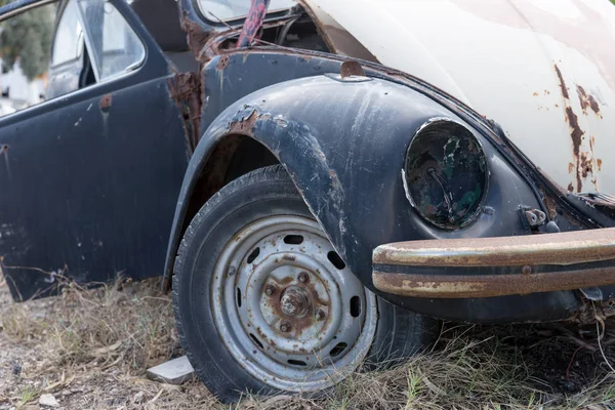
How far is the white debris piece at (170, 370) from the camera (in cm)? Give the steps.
Edges: (148, 378), (190, 362)
Real span ~ 18.0 cm
Span in pixels = sqrt((190 - 148)**2 + (378 - 362)**2) = 45 px
Focal length ~ 710 px
Depth = focal length * real span / span in pixels = 710 * 18.0 / 45 = 284.0 cm
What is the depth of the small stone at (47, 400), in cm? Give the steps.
Edges: (38, 399), (58, 402)
Real span ~ 8.0 cm
Span in pixels = sqrt((58 - 38)**2 + (402 - 399)**2) = 20 px
Depth = focal length * real span / span in pixels = 710 * 8.0 / 20 = 284.0 cm
